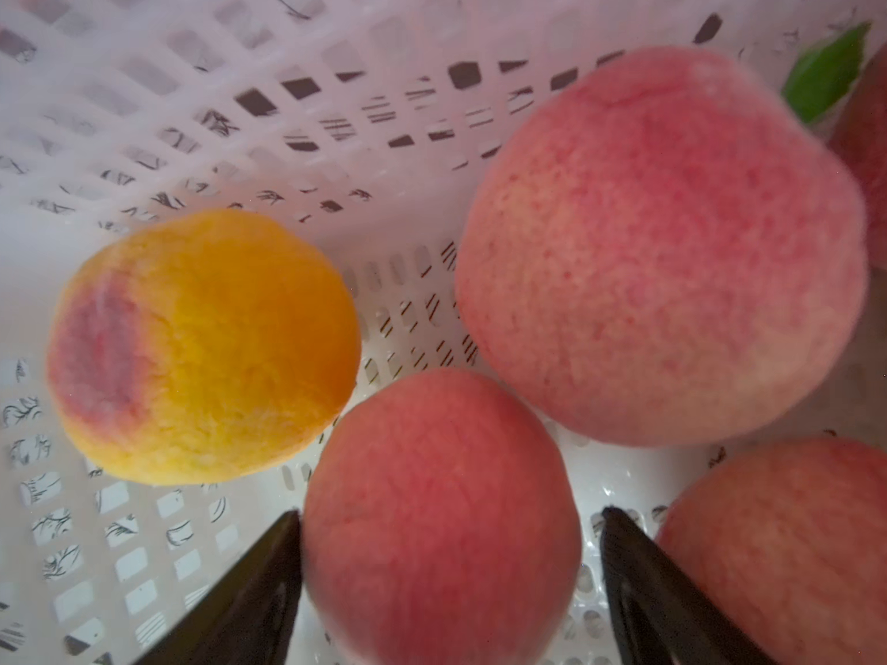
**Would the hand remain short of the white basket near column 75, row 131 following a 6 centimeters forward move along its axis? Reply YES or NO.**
NO

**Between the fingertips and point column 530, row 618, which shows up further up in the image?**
the fingertips

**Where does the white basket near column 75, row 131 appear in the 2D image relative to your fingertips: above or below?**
above

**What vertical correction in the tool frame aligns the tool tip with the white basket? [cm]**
up by 8.3 centimeters

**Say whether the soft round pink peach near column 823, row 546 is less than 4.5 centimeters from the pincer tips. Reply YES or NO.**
NO

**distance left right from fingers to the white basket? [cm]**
left by 8.0 centimeters

